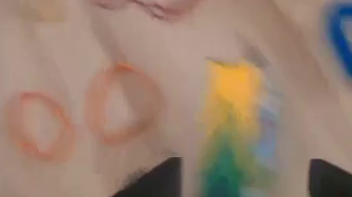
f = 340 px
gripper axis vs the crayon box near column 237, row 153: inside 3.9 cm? Yes.
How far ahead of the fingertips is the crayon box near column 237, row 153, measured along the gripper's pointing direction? 4.7 cm.
